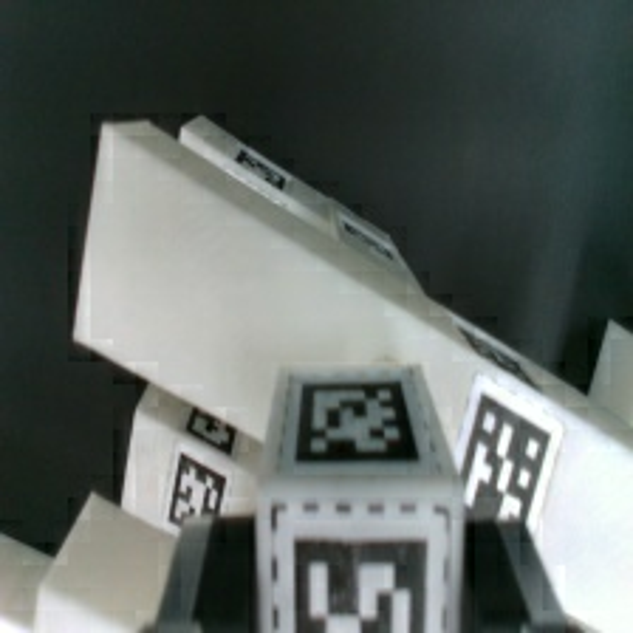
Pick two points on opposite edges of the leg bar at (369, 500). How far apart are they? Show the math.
Physical size: about 3.1 cm
Edges: (258, 500), (462, 500)
Size in pixels = 462 - 258 = 204 px
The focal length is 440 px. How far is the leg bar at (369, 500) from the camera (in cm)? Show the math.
Distance = focal length * physical size / size in pixels = 440 * 3.1 / 204 = 6.7 cm
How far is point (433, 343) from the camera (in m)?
0.115
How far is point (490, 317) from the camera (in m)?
0.215
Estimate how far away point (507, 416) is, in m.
0.120
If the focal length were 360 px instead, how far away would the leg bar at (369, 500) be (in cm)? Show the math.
Distance = focal length * physical size / size in pixels = 360 * 3.1 / 204 = 5.5 cm
